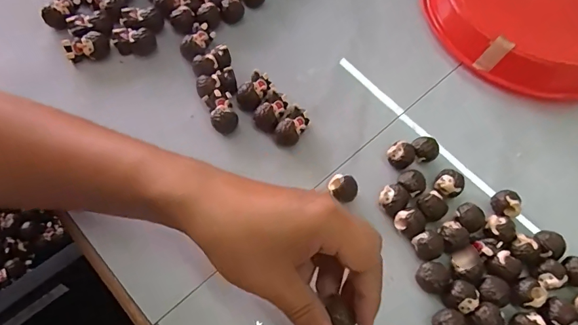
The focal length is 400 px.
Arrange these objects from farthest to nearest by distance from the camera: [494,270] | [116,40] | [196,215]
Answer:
[116,40], [494,270], [196,215]

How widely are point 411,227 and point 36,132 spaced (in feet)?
0.952

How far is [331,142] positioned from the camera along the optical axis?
391mm

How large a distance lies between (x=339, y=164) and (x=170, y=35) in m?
0.224

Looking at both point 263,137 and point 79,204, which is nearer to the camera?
point 79,204

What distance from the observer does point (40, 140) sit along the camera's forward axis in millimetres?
272

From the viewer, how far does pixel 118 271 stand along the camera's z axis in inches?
12.81

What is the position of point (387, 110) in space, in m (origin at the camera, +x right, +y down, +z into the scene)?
(0.102, -0.054, 0.418)

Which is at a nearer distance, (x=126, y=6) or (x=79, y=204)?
(x=79, y=204)

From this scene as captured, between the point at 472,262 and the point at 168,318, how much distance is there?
0.811ft

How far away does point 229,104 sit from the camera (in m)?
0.382

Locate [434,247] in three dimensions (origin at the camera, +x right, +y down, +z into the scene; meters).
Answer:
(0.120, 0.070, 0.332)

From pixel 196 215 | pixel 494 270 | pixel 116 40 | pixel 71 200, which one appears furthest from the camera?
pixel 116 40

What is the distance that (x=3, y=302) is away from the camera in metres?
0.440

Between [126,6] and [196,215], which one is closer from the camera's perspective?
[196,215]

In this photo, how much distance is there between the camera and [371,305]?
0.262 metres

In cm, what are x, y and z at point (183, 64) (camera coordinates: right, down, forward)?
(-10.5, -9.7, 40.2)

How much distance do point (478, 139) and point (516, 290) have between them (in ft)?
0.499

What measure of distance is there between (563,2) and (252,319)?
0.490 metres

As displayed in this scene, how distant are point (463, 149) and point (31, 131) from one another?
1.235 ft

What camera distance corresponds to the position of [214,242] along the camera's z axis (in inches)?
9.61

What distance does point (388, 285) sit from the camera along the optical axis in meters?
0.337

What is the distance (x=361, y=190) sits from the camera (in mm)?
367
